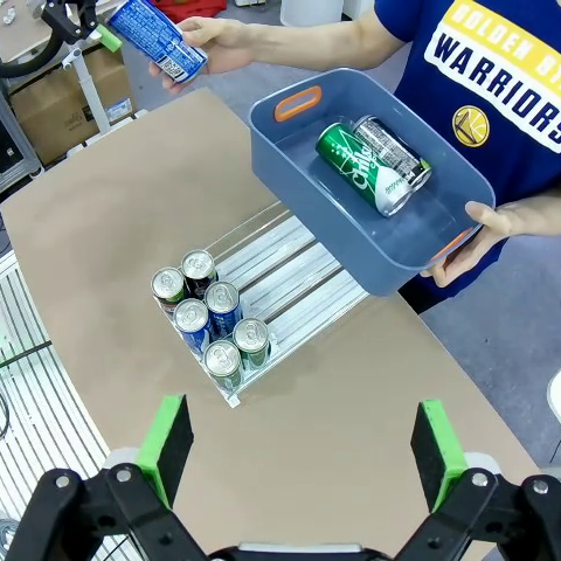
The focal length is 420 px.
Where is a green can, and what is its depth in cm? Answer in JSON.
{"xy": [387, 192], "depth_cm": 48.3}
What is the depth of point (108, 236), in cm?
79.2
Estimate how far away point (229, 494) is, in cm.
63.2
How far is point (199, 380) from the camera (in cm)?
70.0
